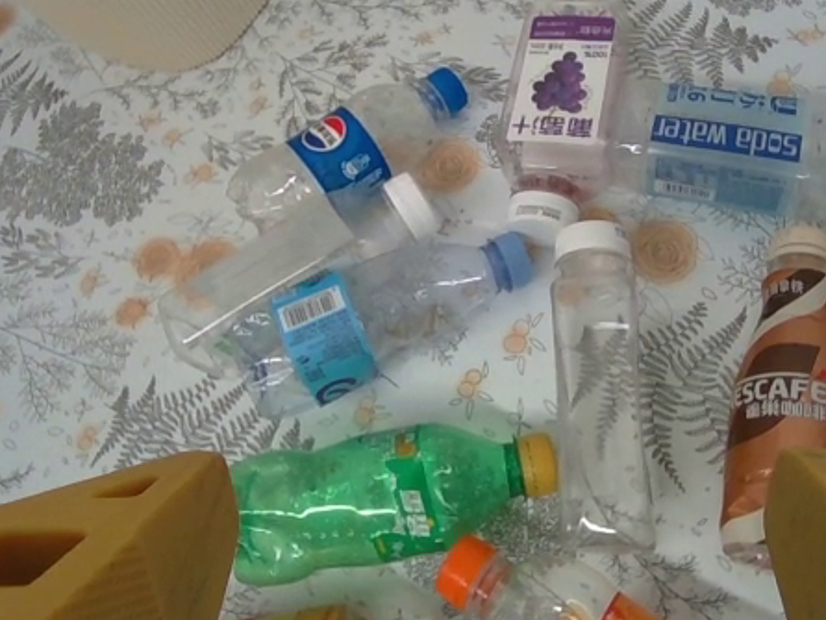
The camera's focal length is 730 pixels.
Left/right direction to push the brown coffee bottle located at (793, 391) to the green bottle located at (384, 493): left.
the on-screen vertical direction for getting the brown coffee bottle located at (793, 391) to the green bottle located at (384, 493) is down
